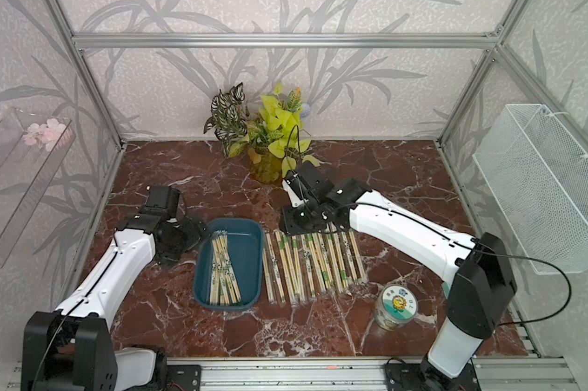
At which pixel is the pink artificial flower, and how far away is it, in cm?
(52, 134), 77.3 cm
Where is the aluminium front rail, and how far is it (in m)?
(507, 383), 0.764 m
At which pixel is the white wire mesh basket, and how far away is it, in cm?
(566, 223), 62.6 cm
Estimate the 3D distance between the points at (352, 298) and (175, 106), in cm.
80.9
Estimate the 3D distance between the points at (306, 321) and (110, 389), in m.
0.501
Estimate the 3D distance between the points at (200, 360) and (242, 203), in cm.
44.0
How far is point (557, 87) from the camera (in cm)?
79.9
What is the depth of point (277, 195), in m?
1.094
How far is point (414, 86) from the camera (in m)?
1.113
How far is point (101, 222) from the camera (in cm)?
102.4
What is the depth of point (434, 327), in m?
0.829
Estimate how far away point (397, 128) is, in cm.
124.5
